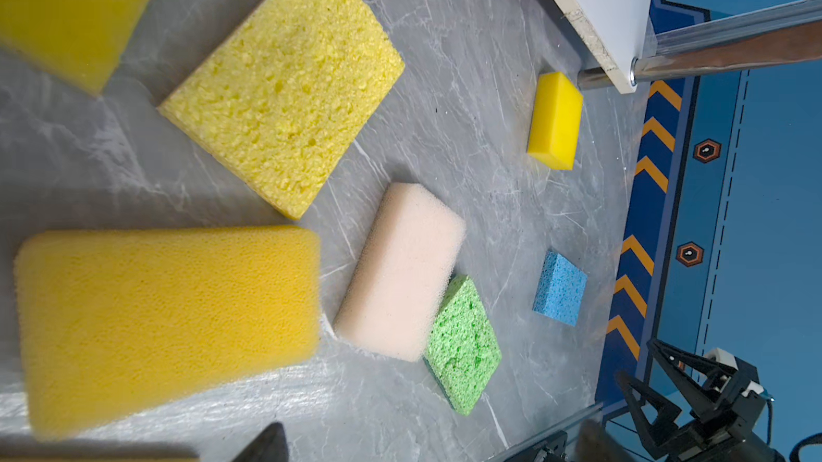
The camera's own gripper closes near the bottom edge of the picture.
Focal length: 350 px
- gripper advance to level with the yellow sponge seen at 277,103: 13 cm
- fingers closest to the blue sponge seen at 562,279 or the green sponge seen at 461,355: the green sponge
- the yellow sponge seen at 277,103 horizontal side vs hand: left
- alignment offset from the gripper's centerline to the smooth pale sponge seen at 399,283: left 2 cm, then down 5 cm
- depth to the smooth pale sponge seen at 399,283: 24 cm
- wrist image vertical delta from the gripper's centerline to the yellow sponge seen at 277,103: up 7 cm
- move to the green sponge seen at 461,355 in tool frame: right 3 cm, then down 14 cm, then forward 18 cm
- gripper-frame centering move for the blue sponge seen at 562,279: right 18 cm, then down 17 cm
